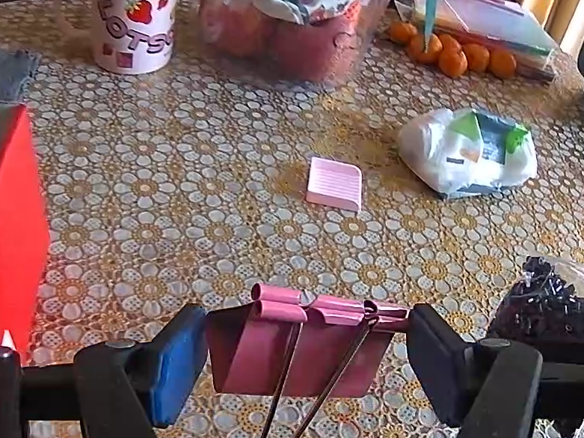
If a vertical line swept across the image from right to left, which would it hit last: the white packet at [466, 150] or the mug?
the mug
Answer true or false: the white packet at [466, 150] is to the left of the mug.
false
